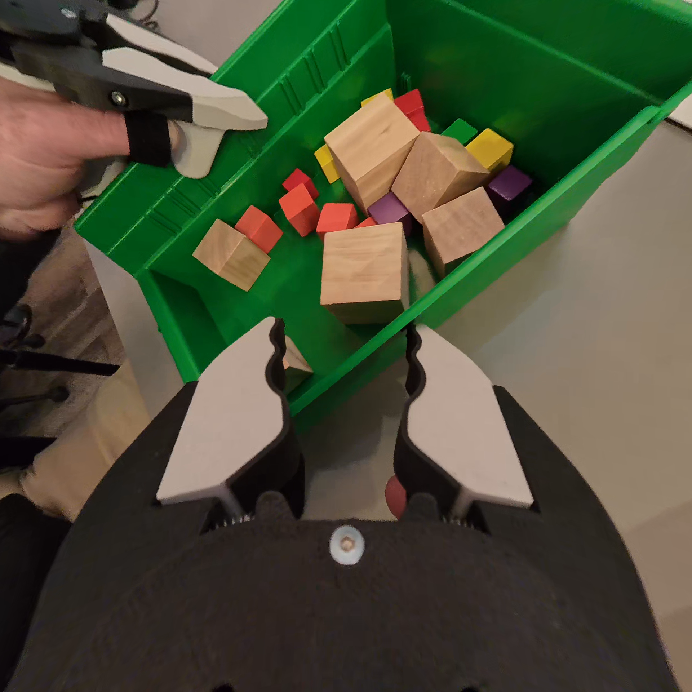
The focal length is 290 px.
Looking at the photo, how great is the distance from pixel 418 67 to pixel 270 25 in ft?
0.349

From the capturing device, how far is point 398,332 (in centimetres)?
13.8

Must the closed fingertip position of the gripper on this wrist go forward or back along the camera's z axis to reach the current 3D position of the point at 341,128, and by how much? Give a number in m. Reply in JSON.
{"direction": "forward", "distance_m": 0.063}

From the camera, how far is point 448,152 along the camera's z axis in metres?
0.180

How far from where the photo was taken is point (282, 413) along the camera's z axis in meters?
0.079

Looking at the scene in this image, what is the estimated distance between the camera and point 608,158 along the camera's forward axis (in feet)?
0.379

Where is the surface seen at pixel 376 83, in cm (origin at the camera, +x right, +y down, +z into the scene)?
(2.4, -21.2, 23.5)

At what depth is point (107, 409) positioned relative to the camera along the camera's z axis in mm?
316

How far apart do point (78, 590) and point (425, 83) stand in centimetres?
31.1

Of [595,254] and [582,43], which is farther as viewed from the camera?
[595,254]

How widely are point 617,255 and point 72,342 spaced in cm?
198.8

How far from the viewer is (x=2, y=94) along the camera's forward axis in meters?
0.144

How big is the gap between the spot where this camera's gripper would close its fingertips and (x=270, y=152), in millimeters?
179

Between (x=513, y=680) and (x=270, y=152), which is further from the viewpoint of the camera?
(x=270, y=152)

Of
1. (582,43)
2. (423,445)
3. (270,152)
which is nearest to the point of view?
(423,445)

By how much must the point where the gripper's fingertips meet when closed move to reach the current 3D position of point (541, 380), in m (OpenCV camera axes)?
(0.123, 0.032, 0.040)

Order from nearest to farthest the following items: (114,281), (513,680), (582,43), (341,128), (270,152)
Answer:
(513,680)
(582,43)
(341,128)
(270,152)
(114,281)

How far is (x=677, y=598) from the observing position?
145 mm

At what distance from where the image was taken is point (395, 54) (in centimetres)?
22.6

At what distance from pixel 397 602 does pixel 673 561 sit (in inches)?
8.02

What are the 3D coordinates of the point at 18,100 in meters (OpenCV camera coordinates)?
(-0.165, -0.124, 0.147)

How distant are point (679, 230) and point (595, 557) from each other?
22.7 cm

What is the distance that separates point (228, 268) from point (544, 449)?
0.782 feet

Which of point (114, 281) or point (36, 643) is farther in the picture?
point (114, 281)

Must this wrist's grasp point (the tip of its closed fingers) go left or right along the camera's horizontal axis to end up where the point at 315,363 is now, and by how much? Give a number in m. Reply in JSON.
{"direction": "left", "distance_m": 0.025}

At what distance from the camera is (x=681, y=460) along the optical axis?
15.5 cm

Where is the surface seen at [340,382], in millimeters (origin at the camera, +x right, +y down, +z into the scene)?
(-3, 19, 151)
